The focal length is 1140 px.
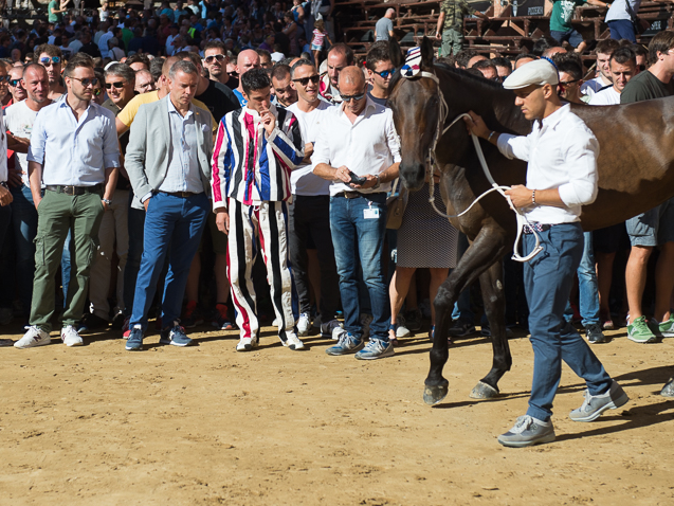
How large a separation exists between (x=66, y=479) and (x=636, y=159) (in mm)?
4259

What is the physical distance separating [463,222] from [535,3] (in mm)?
22528

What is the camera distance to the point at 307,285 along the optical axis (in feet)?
33.5

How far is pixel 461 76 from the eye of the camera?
721cm

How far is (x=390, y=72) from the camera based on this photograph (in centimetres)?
879

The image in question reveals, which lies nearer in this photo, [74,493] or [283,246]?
[74,493]

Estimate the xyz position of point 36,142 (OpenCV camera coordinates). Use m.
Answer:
(-2.51, -0.92, 9.34)

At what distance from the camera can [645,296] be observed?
35.4ft

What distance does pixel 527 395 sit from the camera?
7.86 m

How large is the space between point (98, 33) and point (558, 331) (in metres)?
27.6

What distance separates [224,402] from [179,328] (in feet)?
7.14

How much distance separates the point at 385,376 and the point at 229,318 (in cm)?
251

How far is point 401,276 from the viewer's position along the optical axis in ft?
31.5

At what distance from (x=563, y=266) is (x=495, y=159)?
1453 millimetres

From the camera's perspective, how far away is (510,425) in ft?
23.3

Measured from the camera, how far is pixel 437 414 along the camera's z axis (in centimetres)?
733

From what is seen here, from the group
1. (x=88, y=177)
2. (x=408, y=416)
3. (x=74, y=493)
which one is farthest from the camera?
(x=88, y=177)

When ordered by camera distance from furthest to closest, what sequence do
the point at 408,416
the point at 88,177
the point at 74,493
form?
the point at 88,177 > the point at 408,416 > the point at 74,493

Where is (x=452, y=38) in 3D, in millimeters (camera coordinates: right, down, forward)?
(2292, -4269, 22681)

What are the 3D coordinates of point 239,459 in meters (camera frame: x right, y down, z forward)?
(-0.53, 1.13, 6.25)

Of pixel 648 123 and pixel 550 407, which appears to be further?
pixel 648 123

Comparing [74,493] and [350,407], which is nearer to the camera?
[74,493]

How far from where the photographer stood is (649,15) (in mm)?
22686
